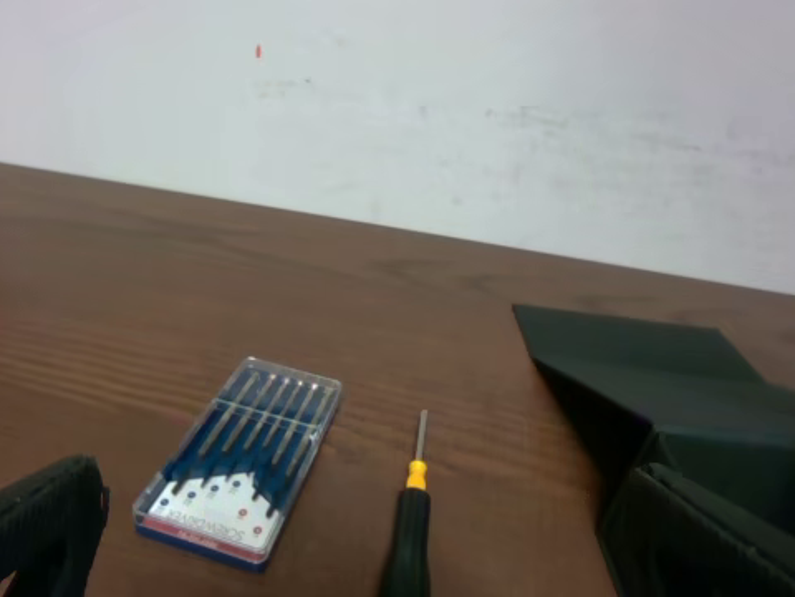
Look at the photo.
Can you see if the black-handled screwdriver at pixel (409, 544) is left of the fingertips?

no

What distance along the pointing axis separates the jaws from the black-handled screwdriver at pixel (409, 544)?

Close to 11.1 cm.

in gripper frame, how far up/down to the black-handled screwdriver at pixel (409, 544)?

It's 15.0 cm down in the gripper's frame.

